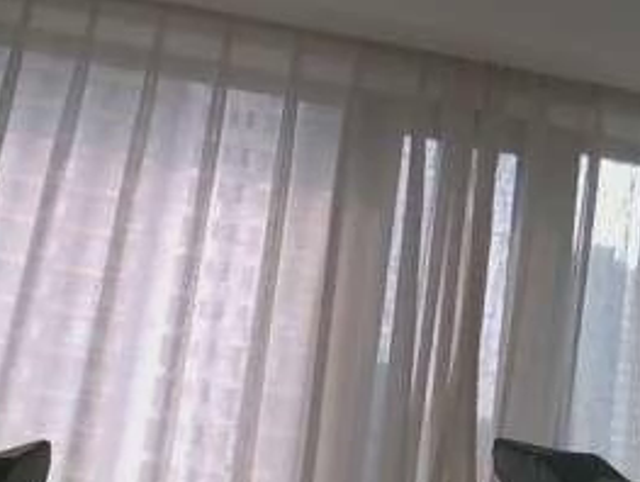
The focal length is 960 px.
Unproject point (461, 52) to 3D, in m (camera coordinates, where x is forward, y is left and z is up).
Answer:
(2.584, -0.368, 0.499)

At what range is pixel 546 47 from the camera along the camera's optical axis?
2472mm

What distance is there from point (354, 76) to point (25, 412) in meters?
1.28

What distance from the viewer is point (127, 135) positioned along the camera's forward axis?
256.8cm

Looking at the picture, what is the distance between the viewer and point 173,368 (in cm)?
245.3

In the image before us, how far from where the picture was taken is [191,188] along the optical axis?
256.9 cm

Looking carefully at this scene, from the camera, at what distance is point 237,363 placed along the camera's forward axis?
8.161 feet

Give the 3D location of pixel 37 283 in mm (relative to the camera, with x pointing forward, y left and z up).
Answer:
(2436, 734, -111)

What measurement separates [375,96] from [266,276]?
60.9cm

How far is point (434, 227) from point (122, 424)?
991 mm

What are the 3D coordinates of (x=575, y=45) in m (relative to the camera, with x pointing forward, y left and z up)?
(2.452, -0.629, 0.487)

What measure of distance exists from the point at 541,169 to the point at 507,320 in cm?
45.3

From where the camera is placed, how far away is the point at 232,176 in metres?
2.60

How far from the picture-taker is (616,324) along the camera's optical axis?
273.4 centimetres

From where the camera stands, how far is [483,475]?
2.48 m

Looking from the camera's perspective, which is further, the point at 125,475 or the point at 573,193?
the point at 573,193

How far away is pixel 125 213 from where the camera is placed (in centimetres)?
252.1

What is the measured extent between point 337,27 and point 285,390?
0.96m

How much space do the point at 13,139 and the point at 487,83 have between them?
1344 mm
